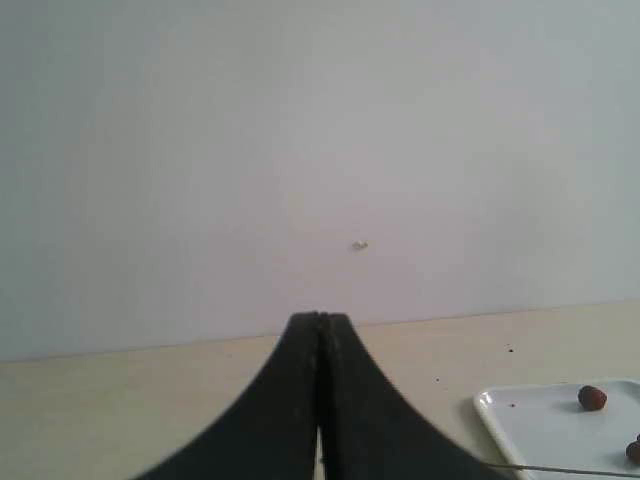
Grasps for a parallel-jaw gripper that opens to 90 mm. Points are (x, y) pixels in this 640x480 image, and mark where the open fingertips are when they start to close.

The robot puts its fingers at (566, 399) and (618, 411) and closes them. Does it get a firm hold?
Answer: Yes

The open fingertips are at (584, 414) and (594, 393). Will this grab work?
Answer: Yes

